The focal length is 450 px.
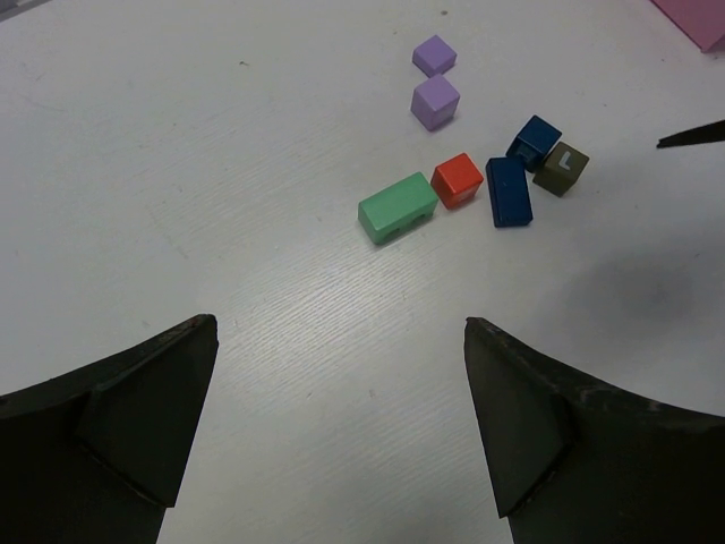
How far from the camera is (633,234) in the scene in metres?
0.382

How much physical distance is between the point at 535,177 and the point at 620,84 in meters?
0.142

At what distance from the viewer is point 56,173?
1.295 feet

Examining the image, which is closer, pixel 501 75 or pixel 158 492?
pixel 158 492

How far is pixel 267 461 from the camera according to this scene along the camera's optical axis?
0.333 meters

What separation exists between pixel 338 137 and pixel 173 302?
0.203 metres

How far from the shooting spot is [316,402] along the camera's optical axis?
13.57 inches

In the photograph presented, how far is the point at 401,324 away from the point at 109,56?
38.1 cm

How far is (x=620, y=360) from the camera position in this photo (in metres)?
0.354

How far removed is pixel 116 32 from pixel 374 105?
26.8cm

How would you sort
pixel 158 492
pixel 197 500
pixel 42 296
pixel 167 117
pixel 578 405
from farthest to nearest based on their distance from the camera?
pixel 167 117 > pixel 42 296 > pixel 197 500 > pixel 158 492 > pixel 578 405

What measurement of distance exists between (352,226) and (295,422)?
0.547ft

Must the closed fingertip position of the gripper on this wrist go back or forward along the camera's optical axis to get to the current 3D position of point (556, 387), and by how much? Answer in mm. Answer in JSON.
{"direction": "back", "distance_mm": 63}

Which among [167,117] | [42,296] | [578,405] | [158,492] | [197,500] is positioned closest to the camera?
[578,405]

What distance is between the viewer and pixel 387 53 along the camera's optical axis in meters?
0.430

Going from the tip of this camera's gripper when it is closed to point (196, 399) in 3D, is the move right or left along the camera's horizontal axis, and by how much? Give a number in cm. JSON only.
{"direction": "left", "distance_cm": 4.1}

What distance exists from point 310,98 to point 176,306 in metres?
0.225

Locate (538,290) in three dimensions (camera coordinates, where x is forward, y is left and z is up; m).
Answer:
(0.369, -0.154, -0.012)

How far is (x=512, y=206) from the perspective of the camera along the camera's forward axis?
1.224 ft

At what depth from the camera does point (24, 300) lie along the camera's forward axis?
0.364 m

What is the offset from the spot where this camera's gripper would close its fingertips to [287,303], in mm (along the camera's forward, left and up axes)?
(216, 49, -5)

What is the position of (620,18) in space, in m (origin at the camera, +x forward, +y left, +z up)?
(0.442, -0.268, 0.259)

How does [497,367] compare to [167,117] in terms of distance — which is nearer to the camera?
[497,367]

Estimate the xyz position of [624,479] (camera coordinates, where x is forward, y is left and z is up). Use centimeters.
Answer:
(6.1, -3.8, -2.8)

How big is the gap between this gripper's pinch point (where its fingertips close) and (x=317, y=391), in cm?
21.2

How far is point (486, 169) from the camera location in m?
0.392

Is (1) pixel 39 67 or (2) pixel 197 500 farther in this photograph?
(1) pixel 39 67
